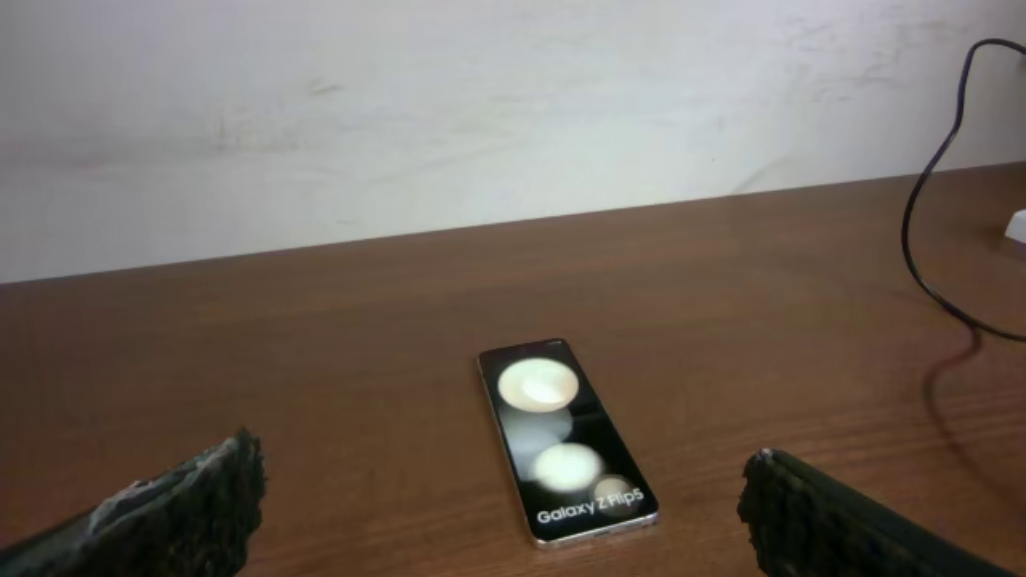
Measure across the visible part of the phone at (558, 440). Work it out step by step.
Real size ≈ 6.9 cm
Edges: (508, 456), (612, 423)
Apparent size = √((612 - 508)² + (456 - 423)²) = 109 px
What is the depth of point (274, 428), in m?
0.348
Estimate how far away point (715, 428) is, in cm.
33.1
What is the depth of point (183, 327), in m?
0.463
